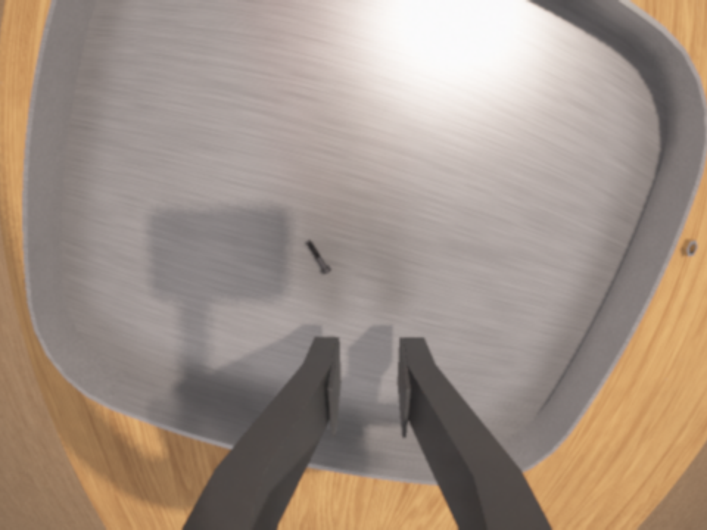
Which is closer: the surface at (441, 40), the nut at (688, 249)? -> surface at (441, 40)
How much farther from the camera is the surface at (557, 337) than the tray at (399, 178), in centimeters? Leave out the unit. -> 3.0
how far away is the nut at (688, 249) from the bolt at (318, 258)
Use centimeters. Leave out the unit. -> 20.9
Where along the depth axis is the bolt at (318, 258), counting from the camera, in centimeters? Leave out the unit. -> 16.8
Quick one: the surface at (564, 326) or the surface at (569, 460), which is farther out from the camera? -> surface at (569, 460)
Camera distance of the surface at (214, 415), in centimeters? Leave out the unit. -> 19.3
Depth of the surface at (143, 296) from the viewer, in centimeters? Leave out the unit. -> 17.9
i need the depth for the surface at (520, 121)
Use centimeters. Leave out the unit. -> 15.1
